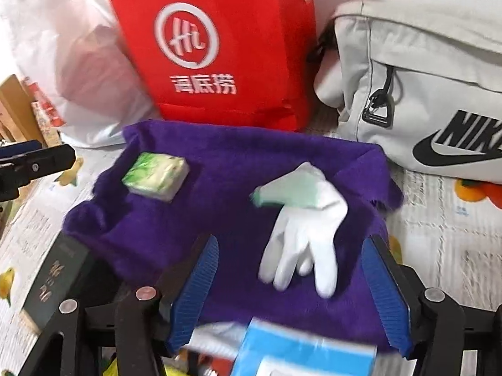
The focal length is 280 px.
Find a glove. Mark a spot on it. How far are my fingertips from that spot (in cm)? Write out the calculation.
Where the fingertips would meet: at (293, 243), depth ≈ 12.9 cm
Glove: at (301, 242), depth ≈ 22.5 cm
Ahead = object depth - fingertip depth = 22.5 - 12.9 = 9.6 cm
Right of the fingertips ≈ 0.7 cm
Down from the fingertips ≈ 2.6 cm
Distance = √(ahead² + right² + down²) = √(9.6² + 0.7² + 2.6²) = 10.0 cm
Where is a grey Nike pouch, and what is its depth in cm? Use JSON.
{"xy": [458, 94], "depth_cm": 22.9}
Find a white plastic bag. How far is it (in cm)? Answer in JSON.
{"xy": [65, 45], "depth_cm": 25.9}
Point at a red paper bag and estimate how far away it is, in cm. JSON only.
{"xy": [214, 7], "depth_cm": 24.1}
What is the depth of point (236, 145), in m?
0.35
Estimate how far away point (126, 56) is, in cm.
37.8
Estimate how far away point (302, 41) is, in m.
0.30
